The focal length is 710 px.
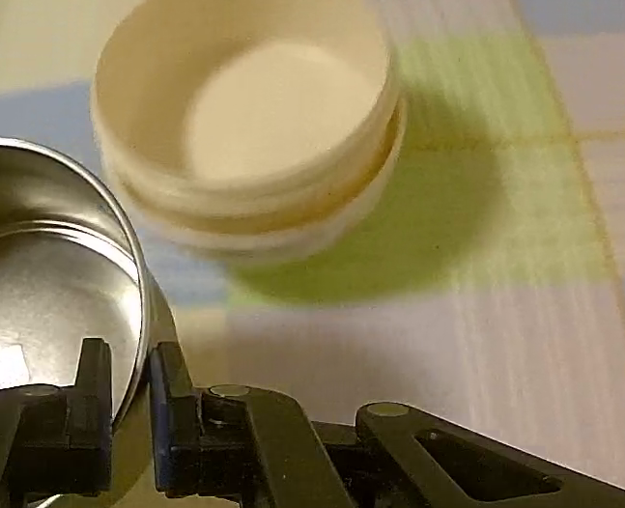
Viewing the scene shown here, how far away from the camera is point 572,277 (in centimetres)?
30.8

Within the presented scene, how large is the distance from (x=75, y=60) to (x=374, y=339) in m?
0.248

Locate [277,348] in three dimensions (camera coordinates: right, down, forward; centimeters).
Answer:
(-1.4, 4.0, 30.5)

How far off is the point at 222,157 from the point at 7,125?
0.152 m

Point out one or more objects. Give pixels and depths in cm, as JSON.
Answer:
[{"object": "stacked cream bowls", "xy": [246, 117], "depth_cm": 32.3}]

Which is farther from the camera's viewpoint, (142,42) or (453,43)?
(453,43)

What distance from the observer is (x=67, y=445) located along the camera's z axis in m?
0.090

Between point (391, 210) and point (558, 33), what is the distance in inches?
5.94

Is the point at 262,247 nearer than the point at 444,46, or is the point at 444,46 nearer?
the point at 262,247

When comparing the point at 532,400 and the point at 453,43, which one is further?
the point at 453,43

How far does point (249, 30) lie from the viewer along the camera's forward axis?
31.2 cm

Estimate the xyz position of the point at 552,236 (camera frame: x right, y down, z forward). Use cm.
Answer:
(11.1, -0.6, 31.9)

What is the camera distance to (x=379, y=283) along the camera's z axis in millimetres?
316

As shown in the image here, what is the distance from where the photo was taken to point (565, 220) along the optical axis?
322mm

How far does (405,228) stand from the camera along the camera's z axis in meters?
0.329

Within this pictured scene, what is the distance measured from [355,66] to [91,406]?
230mm

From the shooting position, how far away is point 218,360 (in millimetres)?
303

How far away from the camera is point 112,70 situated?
0.270 metres
